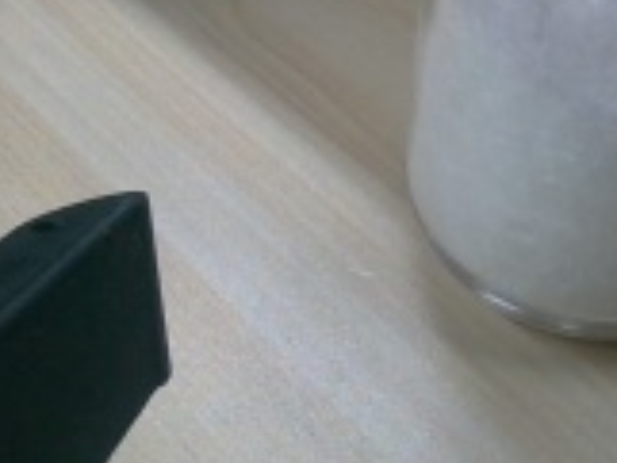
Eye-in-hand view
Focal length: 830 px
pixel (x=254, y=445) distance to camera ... 0.12 m.
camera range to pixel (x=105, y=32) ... 0.18 m.
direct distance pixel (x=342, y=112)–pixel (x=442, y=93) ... 0.05 m.
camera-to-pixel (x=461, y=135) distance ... 0.11 m.
